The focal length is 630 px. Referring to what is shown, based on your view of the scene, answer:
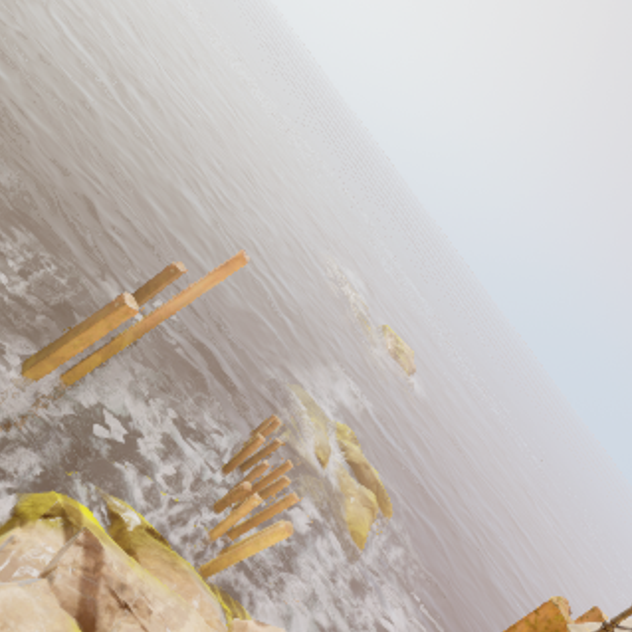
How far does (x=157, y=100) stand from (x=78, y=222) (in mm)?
21602

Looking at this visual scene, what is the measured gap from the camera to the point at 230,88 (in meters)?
71.1

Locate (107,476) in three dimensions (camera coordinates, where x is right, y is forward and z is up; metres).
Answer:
(-4.88, 16.97, -3.71)

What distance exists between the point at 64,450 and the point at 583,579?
65.4 meters

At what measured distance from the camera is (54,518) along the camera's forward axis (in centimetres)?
1272

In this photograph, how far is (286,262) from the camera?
44.0 m

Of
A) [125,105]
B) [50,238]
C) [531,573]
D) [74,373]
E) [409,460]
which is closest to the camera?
[74,373]

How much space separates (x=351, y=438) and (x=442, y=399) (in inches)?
1383

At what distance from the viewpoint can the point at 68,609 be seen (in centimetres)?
1107

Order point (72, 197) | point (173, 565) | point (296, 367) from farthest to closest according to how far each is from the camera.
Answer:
point (296, 367) > point (72, 197) > point (173, 565)

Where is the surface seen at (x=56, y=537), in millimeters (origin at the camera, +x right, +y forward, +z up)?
(-4328, 12319, -3670)

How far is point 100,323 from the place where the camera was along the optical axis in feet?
48.3

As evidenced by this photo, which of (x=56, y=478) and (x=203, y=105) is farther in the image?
(x=203, y=105)

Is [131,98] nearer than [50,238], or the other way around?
[50,238]

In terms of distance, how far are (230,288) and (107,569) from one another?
2062cm

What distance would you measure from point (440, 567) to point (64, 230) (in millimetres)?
23626

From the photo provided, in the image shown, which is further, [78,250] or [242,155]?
[242,155]

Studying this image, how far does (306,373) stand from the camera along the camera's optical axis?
33614 millimetres

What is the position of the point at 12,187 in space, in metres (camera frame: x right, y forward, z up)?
(-9.37, 21.11, 4.24)

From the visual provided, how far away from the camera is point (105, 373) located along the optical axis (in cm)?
1937

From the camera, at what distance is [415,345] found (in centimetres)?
6844

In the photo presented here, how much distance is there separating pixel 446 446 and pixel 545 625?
44.6 metres

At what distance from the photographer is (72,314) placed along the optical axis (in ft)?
64.8
